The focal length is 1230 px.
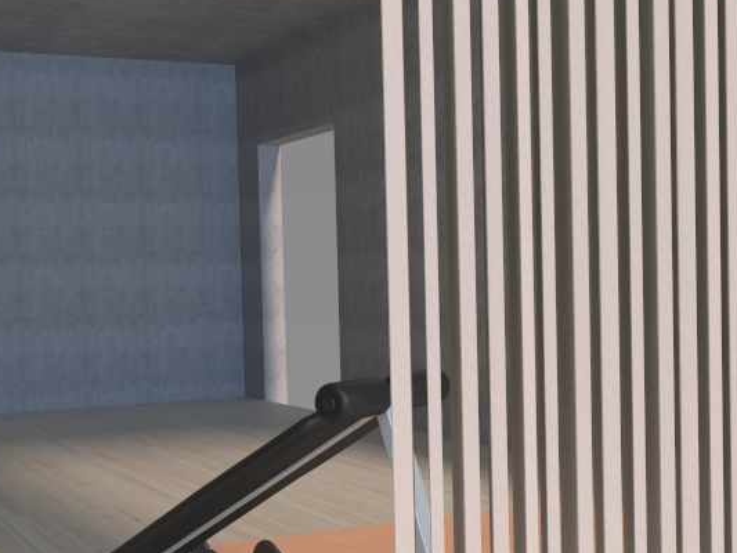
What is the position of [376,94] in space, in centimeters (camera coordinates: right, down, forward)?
(5, -118, 802)

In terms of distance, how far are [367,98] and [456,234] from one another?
23.7 feet

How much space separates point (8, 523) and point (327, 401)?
2.95 m

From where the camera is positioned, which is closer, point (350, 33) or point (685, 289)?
point (685, 289)

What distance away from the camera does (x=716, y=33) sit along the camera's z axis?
113 centimetres

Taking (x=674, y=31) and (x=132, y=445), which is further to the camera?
(x=132, y=445)

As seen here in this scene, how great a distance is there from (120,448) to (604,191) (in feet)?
21.0

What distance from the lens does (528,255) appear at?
1.04 meters

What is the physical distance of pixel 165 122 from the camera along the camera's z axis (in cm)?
1002

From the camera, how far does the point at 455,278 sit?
1.03 meters

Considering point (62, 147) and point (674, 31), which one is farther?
point (62, 147)

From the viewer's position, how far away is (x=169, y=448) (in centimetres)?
709

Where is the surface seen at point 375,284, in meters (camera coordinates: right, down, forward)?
(0.05, 0.05, 8.09)

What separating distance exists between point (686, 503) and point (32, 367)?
29.1 ft

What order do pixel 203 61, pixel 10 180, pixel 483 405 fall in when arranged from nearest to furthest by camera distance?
pixel 483 405 → pixel 10 180 → pixel 203 61

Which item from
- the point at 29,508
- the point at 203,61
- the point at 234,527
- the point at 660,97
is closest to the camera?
the point at 660,97

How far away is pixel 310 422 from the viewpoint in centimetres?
254

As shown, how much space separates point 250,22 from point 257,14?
0.27 metres

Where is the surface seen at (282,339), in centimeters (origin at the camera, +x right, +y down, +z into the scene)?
(-70, 51, 995)

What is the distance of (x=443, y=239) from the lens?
23.9 feet

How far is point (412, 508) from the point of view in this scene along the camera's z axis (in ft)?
3.22

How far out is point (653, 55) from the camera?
111cm

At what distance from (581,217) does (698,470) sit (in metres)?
0.29
